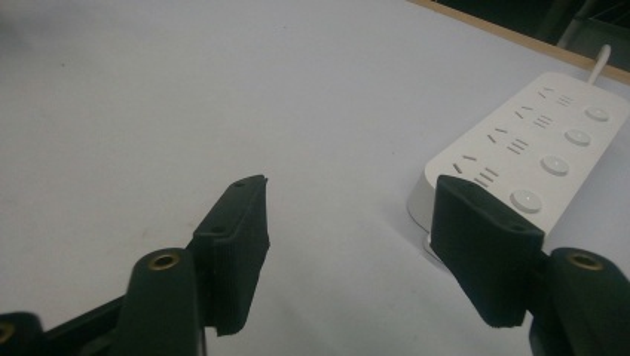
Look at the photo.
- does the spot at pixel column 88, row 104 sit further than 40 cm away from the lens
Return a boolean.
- False
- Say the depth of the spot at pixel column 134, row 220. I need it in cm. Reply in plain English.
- Looks like 17.6 cm.
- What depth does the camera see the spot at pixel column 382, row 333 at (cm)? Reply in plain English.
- It's about 14.5 cm away.
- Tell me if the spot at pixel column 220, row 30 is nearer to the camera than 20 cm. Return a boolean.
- False
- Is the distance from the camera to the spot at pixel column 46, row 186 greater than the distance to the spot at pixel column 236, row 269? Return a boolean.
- True
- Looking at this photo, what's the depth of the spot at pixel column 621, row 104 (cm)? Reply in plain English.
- Roughly 24.1 cm.
